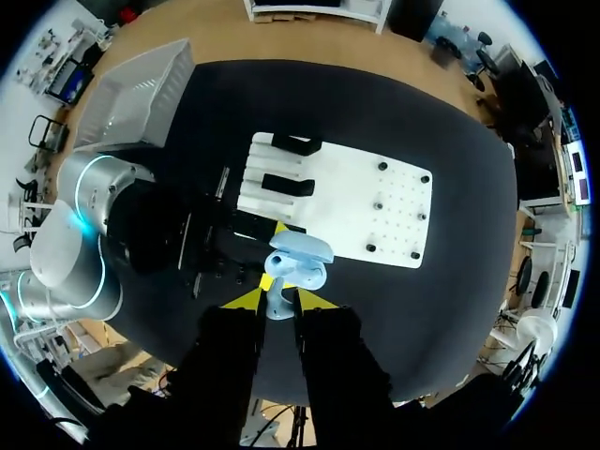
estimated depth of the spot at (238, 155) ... 289 mm
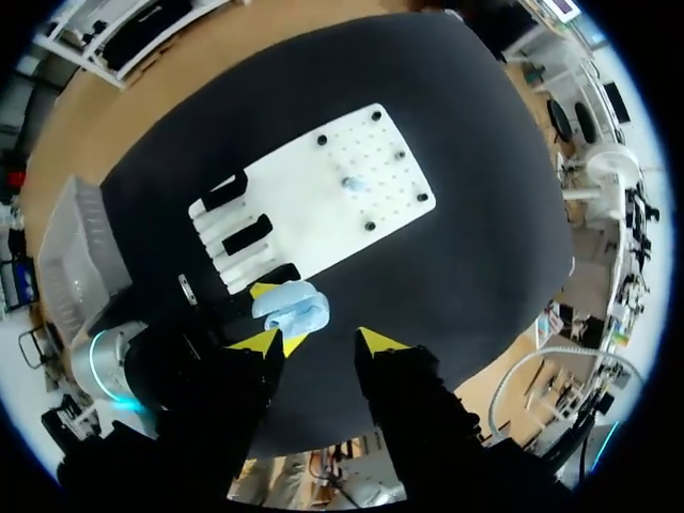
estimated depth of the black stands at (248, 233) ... 246 mm
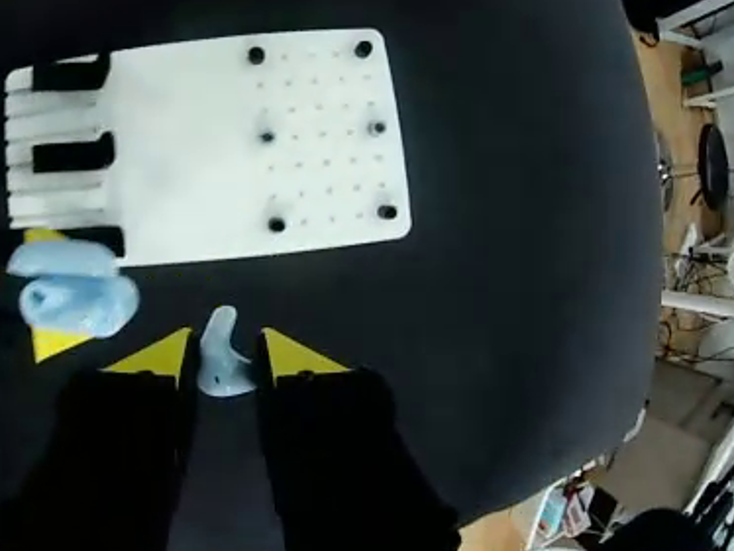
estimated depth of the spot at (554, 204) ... 358 mm
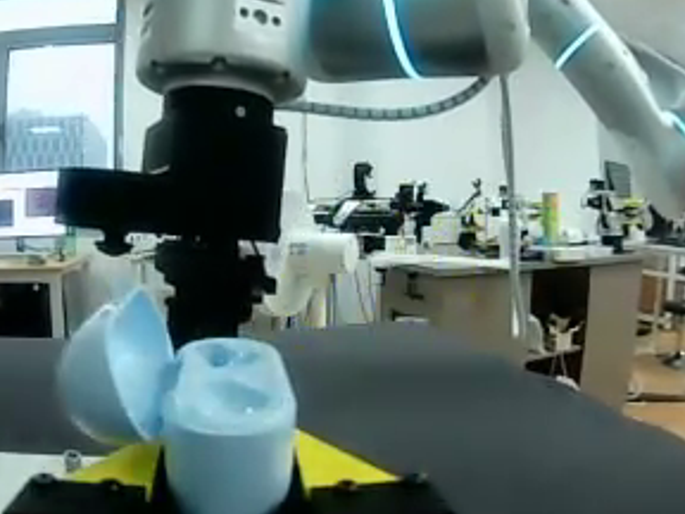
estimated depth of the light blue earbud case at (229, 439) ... 86 mm
